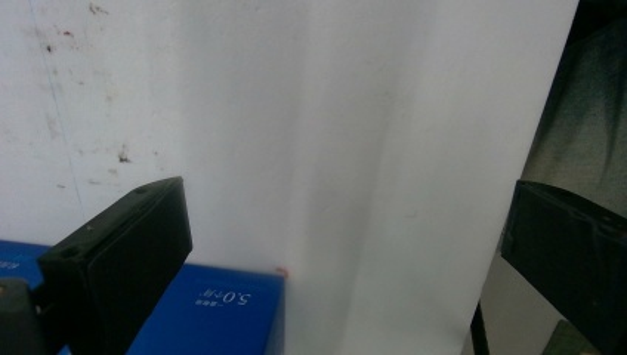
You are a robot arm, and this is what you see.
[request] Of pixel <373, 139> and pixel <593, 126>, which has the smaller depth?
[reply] pixel <373, 139>
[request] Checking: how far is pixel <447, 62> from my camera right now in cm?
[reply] 17.4 cm
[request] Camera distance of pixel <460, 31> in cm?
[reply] 16.8 cm
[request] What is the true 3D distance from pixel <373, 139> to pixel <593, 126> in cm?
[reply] 23.9 cm
